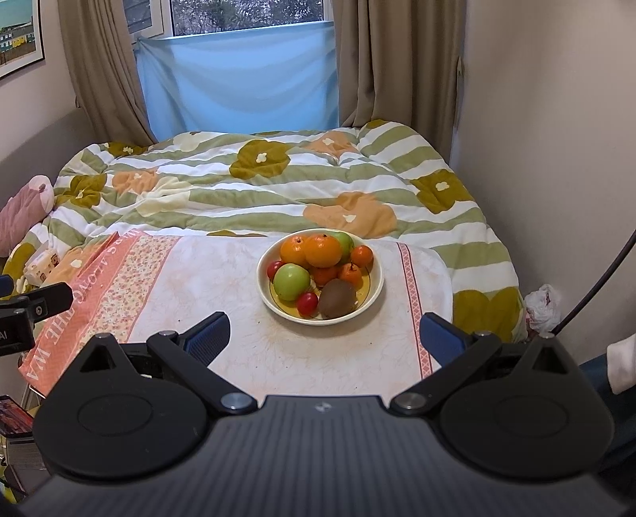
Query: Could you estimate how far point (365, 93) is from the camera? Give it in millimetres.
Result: Approx. 1197 mm
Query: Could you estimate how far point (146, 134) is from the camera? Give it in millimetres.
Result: Approx. 1416 mm
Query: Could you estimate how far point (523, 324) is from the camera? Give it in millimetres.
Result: Approx. 654 mm
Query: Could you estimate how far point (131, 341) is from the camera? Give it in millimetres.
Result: Approx. 382 mm
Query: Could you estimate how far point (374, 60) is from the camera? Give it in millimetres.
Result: Approx. 1093 mm
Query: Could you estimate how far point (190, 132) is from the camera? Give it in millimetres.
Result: Approx. 1344 mm
